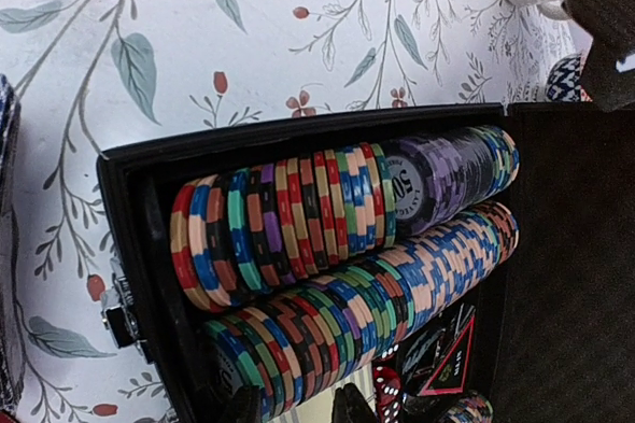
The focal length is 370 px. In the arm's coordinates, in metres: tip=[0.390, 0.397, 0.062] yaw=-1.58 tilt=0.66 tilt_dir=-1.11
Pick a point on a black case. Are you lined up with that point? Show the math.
Black case: pixel (143, 175)
Going straight down, the gripper lands at: (282, 385)
Gap right in the image ≈ -0.030 m
Gap up in the image ≈ 0.063 m
Image right, in the arm's axes = (cos(yaw), sin(yaw)) = (cos(-1.58), sin(-1.58)) = (-0.009, -1.000)
Image up, in the arm's axes = (-sin(yaw), cos(yaw)) = (1.000, -0.009)
Move = gap right × image right + gap up × image up = -0.030 × (-0.009, -1.000) + 0.063 × (1.000, -0.009) = (0.063, 0.029) m
New position = tip + move = (0.390, 0.397) + (0.063, 0.029) = (0.453, 0.426) m
Length of the move = √(0.063² + 0.029²) = 0.069 m
Lined up (within 0.02 m)? 0.069 ≥ 0.02, so no
